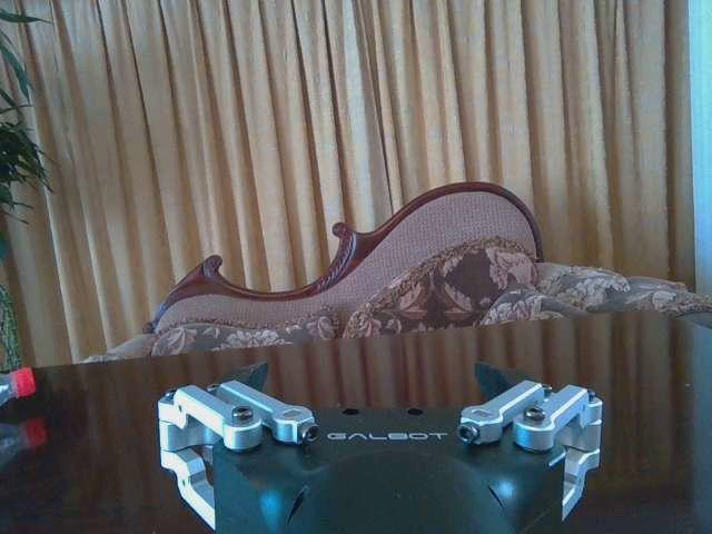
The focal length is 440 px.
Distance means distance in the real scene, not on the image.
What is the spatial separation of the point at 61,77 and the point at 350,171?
1.622m

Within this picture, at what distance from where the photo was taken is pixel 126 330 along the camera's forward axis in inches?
96.38

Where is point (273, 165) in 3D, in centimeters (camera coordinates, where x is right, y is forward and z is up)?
(-41.7, 229.9, 55.3)

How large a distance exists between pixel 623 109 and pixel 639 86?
0.422 feet

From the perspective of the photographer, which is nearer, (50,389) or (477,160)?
(50,389)

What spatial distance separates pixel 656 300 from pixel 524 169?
1.430 m

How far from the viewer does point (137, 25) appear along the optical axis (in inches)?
88.72

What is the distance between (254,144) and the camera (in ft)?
7.559

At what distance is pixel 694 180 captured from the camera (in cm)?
184.3

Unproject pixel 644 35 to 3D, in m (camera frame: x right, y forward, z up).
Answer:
(1.470, 2.175, 1.182)

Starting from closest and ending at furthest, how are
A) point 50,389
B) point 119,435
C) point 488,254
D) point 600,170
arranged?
point 119,435 → point 50,389 → point 488,254 → point 600,170

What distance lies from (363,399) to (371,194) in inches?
74.55

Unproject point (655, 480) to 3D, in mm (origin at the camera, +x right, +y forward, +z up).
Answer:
(195, 278, -135)

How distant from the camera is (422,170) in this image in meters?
2.343

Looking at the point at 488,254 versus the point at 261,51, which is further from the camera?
the point at 261,51

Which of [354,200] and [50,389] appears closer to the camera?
[50,389]

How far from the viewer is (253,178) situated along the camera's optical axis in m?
2.342

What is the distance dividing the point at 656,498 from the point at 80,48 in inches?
114.40

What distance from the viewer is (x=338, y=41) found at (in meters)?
2.208

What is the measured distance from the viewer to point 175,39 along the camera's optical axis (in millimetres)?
2264

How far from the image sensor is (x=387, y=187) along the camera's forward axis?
2.316m

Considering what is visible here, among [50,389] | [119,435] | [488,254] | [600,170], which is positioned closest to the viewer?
[119,435]

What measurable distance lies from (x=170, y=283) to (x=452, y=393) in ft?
7.482
